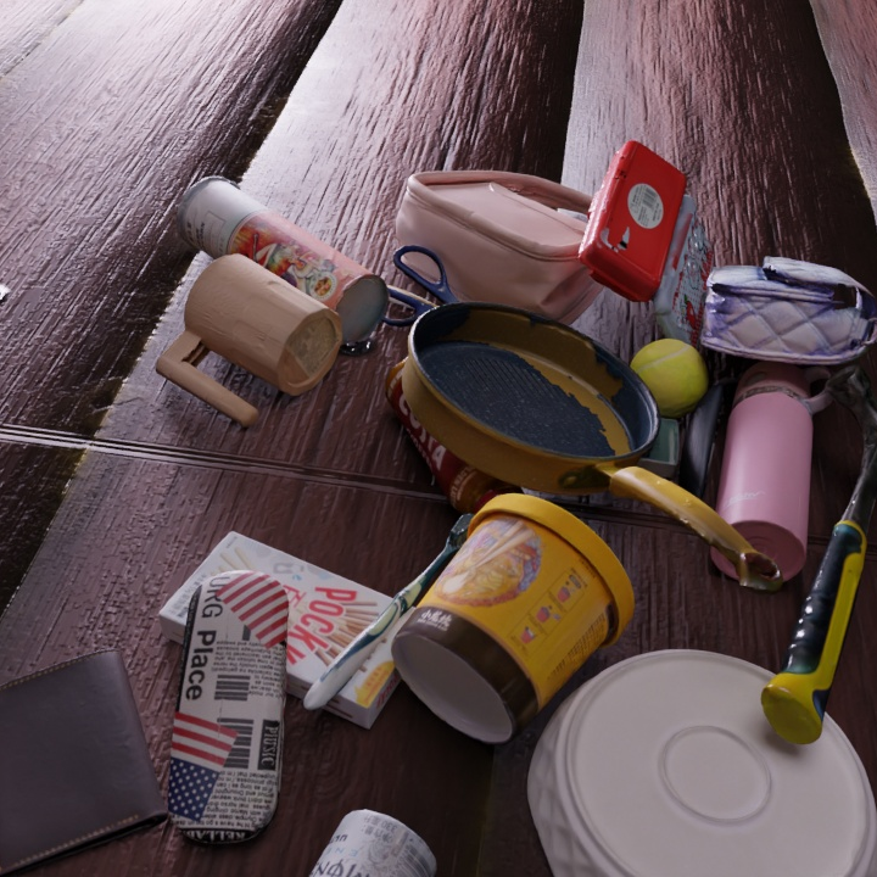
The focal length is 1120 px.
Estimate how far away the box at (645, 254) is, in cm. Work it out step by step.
Endpoints: (661, 156), (661, 336)
Actual size ≈ 16.1 cm
Apparent size = 336 - 156 = 180 px
Distance = focal length * actual size / apparent size = 1120 * 16.1 / 180 = 100.2 cm
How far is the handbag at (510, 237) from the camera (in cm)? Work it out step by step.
Endpoints: (398, 242), (601, 286)
Actual size ≈ 20.0 cm
Apparent size = sqrt((601 - 398)^2 + (286 - 242)^2) = 208 px
Distance = focal length * actual size / apparent size = 1120 * 20.0 / 208 = 107.7 cm
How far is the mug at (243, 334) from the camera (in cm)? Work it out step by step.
Endpoints: (188, 292), (325, 375)
Actual size ≈ 13.1 cm
Apparent size = sqrt((325 - 188)^2 + (375 - 292)^2) = 160 px
Distance = focal length * actual size / apparent size = 1120 * 13.1 / 160 = 91.7 cm
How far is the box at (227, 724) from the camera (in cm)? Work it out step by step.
Endpoints: (239, 571), (220, 844)
Actual size ≈ 16.2 cm
Apparent size = sqrt((239 - 220)^2 + (844 - 571)^2) = 274 px
Distance = focal length * actual size / apparent size = 1120 * 16.2 / 274 = 66.2 cm
